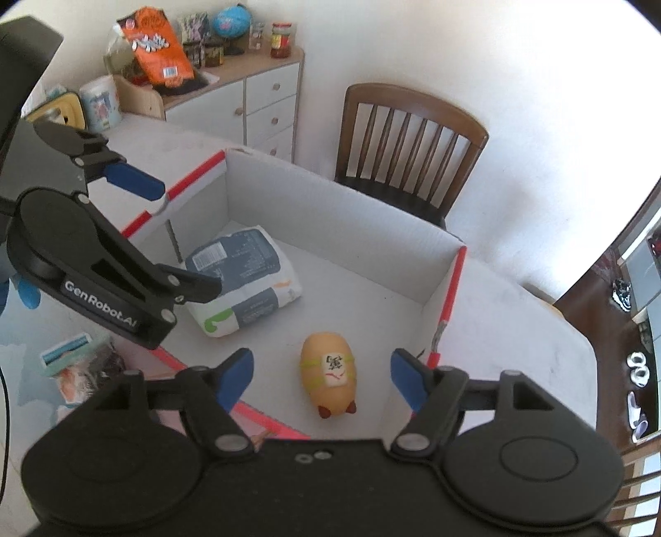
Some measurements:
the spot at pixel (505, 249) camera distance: 103 cm
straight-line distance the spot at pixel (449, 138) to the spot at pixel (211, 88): 72 cm
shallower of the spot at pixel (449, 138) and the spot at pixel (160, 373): the spot at pixel (160, 373)
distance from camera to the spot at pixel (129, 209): 39 cm
